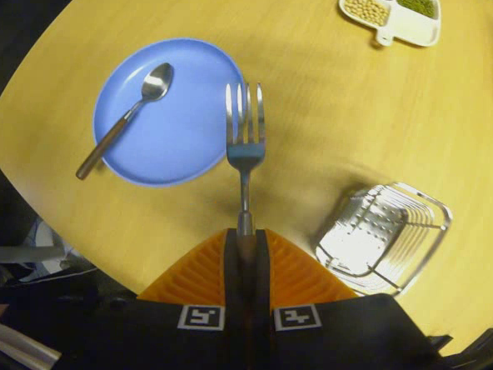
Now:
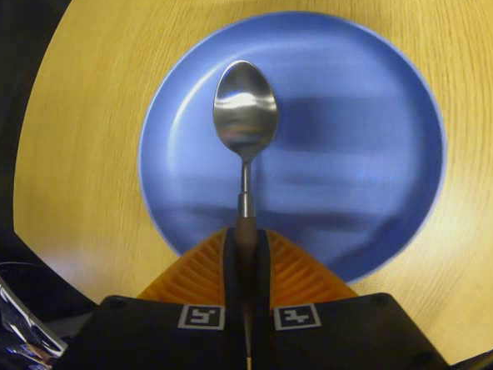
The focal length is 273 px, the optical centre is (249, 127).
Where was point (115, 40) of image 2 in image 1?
[110, 25]
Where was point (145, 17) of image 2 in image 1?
[134, 16]
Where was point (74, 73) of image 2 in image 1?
[77, 38]
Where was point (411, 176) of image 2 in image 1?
[218, 139]
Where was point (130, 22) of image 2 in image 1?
[124, 16]
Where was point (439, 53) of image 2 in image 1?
[275, 82]
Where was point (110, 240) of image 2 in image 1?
[59, 145]
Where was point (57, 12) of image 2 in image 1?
out of view
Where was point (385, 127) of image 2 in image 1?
[217, 112]
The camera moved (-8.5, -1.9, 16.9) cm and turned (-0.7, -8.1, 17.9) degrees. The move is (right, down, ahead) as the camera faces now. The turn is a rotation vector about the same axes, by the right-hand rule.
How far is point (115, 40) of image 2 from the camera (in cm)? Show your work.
In image 1: (110, 25)
Lens distortion: too large to triangulate
Estimated depth ≈ 29.5 cm
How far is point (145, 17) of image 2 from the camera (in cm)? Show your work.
In image 1: (134, 16)
Lens distortion: too large to triangulate
Estimated depth ≈ 28.5 cm
